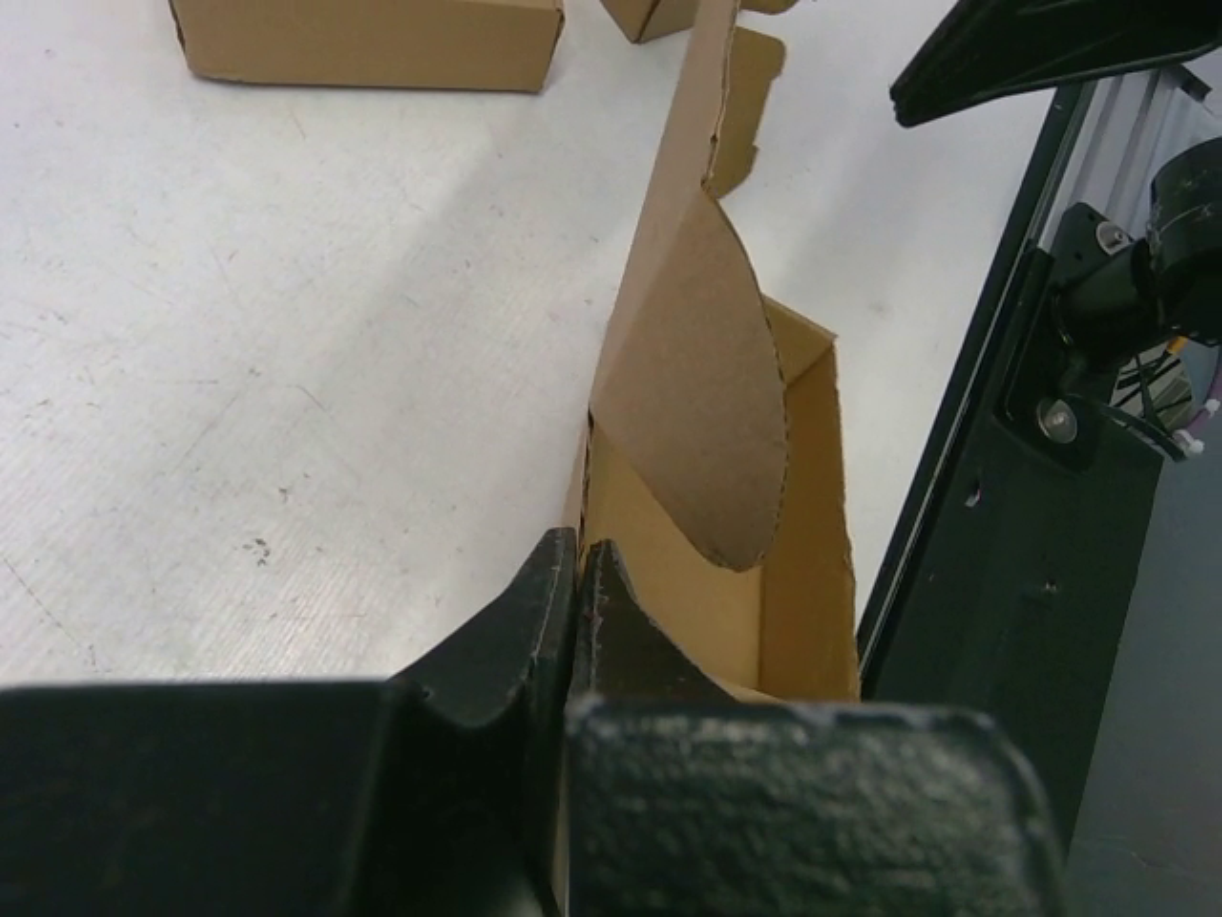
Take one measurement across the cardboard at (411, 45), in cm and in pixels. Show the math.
True span ≈ 17.7 cm
Edges: (184, 45), (554, 45)
Span in the image = 554 - 184 = 370 px
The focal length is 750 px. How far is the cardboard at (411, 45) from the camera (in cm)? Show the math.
Distance from the camera = focal length * true span / span in the image = 750 * 17.7 / 370 = 35.9 cm
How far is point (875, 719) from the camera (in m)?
0.032
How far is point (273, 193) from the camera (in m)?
0.360
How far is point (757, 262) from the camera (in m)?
0.432
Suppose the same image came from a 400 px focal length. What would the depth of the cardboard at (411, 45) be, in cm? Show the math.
Distance from the camera = focal length * true span / span in the image = 400 * 17.7 / 370 = 19.1 cm
